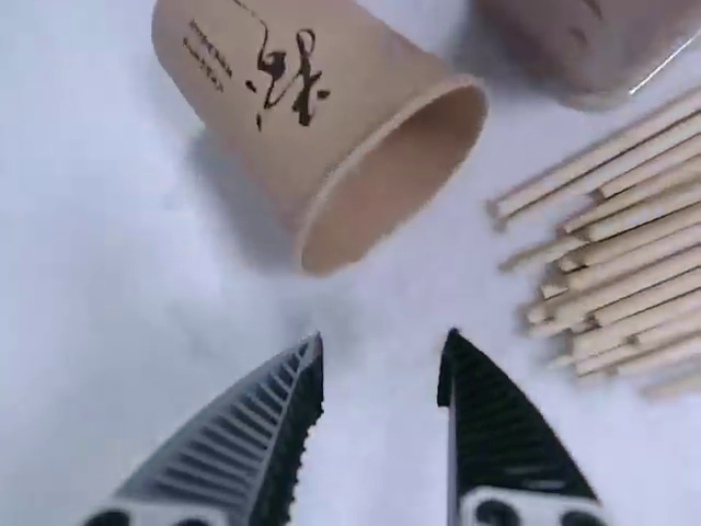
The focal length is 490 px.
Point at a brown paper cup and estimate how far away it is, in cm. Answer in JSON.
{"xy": [318, 121], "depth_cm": 11.4}
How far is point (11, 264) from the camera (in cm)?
22.2
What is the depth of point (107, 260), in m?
0.21
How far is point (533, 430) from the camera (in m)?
0.09
